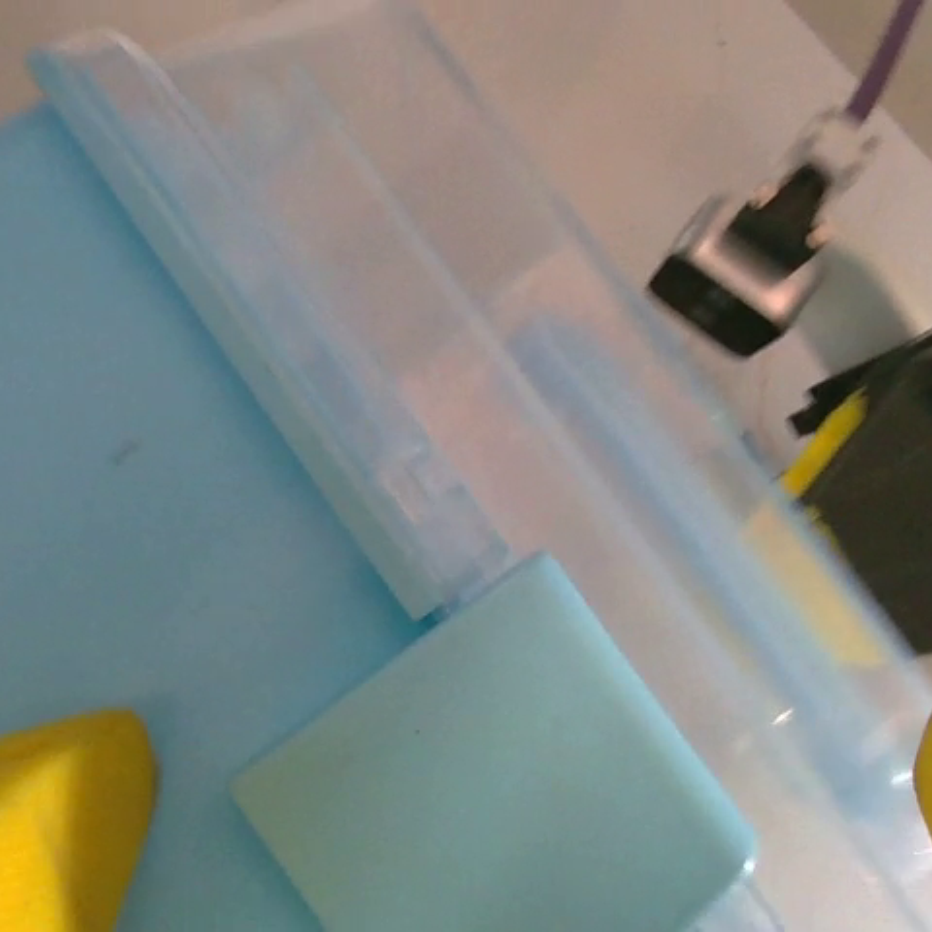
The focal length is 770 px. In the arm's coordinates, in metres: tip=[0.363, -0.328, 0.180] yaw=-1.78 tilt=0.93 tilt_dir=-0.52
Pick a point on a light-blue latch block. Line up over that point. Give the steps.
Light-blue latch block: pixel (482, 777)
Where the gripper would land: (503, 754)
Offset right in the picture ≈ -0.003 m
Offset up in the picture ≈ -0.003 m
Picture right, in the arm's axes = (cos(yaw), sin(yaw)) = (cos(-1.78), sin(-1.78)) = (-0.208, -0.978)
Picture up, in the arm's axes = (-sin(yaw), cos(yaw)) = (0.978, -0.208)
Move = offset right × picture right + offset up × picture up = -0.003 × (-0.208, -0.978) + (-0.003) × (0.978, -0.208) = (-0.002, 0.004) m
Goal = tip + move = (0.363, -0.328) + (-0.002, 0.004) = (0.361, -0.324) m
Distance to move = √((-0.002)² + 0.004²) = 0.004 m
Lined up already (within 0.02 m)? 0.004 < 0.02, so yes
